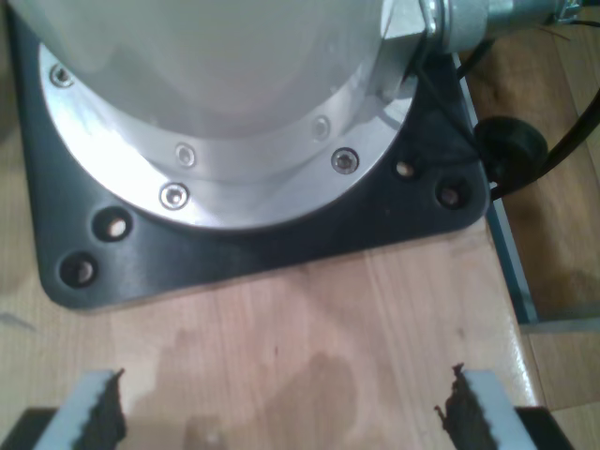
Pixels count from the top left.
the black plate at (281,249) depth (from camera) (centimetres) = 18.2
the surface at (7,202) depth (from camera) (centimetres) = 18.9
the surface at (9,329) depth (from camera) (centimetres) = 18.1
the surface at (167,15) depth (from camera) (centimetres) = 9.9
the surface at (105,290) depth (from camera) (centimetres) = 17.9
